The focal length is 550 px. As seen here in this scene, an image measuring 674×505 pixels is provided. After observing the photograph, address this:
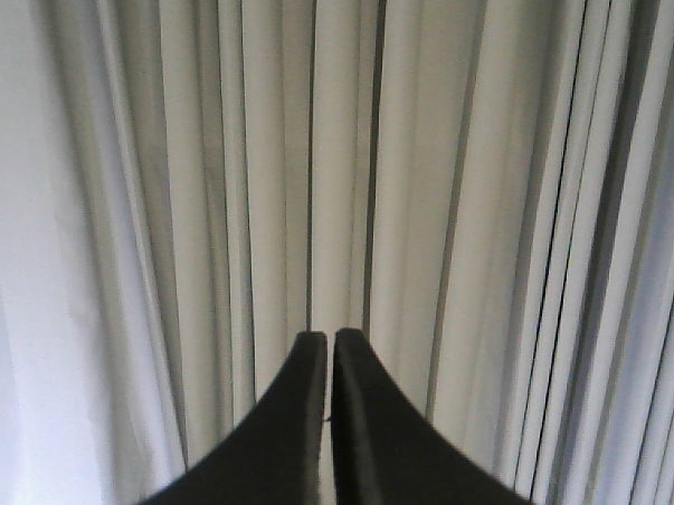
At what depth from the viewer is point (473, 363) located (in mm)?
1041

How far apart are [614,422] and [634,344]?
0.558ft

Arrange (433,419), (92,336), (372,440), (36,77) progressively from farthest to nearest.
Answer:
1. (433,419)
2. (92,336)
3. (36,77)
4. (372,440)

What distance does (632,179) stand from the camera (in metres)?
0.898

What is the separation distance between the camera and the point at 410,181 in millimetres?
931

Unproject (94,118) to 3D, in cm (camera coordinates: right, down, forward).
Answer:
(-38.0, -21.0, 86.4)

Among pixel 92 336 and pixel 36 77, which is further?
pixel 92 336

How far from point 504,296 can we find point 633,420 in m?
0.343

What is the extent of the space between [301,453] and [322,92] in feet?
2.730

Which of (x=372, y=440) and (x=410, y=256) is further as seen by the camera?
(x=410, y=256)

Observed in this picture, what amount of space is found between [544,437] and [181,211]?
78.7 centimetres

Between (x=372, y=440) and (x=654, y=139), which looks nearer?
(x=372, y=440)

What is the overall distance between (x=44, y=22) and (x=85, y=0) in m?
0.078

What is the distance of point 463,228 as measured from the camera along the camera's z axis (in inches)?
37.15

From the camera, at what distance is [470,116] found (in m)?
0.879

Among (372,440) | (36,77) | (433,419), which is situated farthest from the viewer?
(433,419)

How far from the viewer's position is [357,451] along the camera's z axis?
0.249 ft

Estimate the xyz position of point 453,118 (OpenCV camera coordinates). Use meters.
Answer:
(0.193, -0.221, 0.911)

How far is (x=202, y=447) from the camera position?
110.2 cm

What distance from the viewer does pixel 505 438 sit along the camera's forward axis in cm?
109.2

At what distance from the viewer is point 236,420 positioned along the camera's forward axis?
3.557 ft

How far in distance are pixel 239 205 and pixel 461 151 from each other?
37.9cm

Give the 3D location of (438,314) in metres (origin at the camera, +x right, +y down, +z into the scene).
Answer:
(0.189, 0.115, 1.034)
